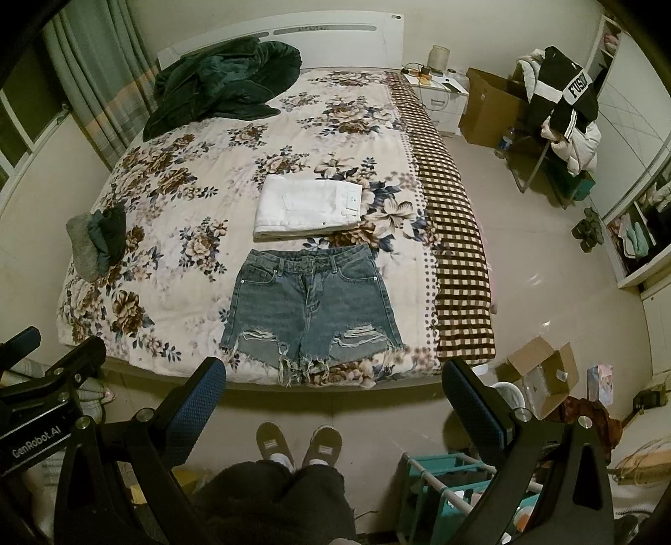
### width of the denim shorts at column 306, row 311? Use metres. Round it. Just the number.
0.58

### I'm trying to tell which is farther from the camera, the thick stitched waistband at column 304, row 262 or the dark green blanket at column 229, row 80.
dark green blanket

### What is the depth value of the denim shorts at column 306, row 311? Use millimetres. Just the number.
845

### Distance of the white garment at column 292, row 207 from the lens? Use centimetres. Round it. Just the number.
94

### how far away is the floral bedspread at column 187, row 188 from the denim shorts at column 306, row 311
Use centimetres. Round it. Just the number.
89

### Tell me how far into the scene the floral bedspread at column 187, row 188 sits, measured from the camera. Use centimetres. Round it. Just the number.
109

